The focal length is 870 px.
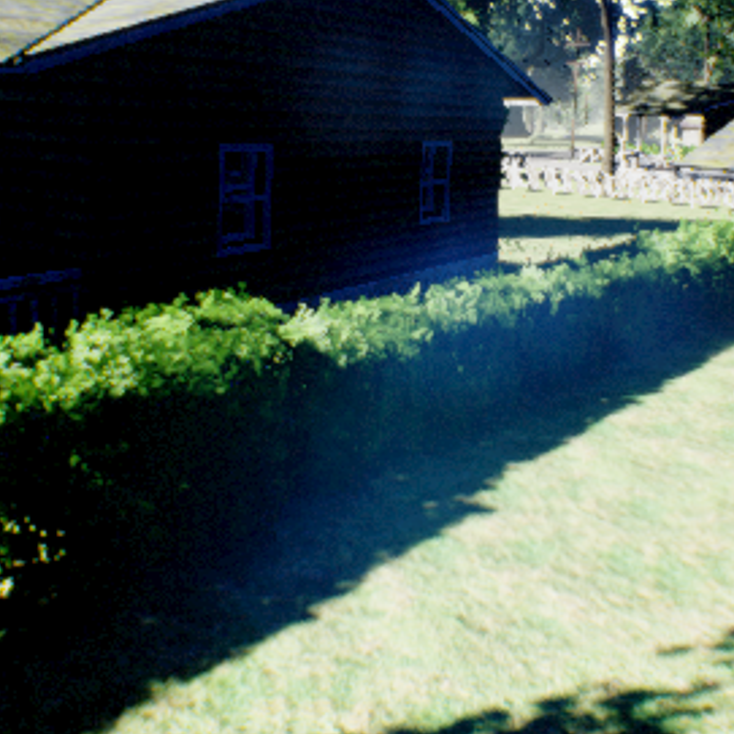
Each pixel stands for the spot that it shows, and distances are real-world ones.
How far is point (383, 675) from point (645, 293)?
997 cm

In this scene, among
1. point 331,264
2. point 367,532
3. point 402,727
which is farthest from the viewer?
point 331,264

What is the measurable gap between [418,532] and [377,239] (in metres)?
7.35

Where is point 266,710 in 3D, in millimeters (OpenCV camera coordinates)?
(-625, 2270, 6816)

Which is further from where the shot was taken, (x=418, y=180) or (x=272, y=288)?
(x=418, y=180)

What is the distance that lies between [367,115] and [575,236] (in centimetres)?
1652

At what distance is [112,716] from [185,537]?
5.07 feet

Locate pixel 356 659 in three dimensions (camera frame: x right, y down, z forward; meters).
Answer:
(-0.02, 2.12, 7.32)

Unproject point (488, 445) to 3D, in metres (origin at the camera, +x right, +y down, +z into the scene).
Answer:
(1.60, 0.91, 11.34)

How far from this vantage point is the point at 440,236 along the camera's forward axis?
1703 centimetres

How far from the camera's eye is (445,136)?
1647 centimetres

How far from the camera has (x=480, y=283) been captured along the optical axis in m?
12.4

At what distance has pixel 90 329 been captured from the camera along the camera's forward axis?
26.6 ft

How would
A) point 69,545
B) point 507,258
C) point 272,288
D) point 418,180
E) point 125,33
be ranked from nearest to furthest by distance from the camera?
point 69,545 < point 125,33 < point 272,288 < point 418,180 < point 507,258

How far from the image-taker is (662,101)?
164 feet

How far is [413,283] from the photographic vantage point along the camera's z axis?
16764mm

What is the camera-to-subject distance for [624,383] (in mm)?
13755

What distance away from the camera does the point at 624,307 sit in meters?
14.6

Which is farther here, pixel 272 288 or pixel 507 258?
pixel 507 258

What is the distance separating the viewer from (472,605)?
314 inches

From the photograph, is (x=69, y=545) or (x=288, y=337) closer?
(x=69, y=545)

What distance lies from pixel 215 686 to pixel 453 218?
11.8 metres

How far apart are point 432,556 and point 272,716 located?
243cm
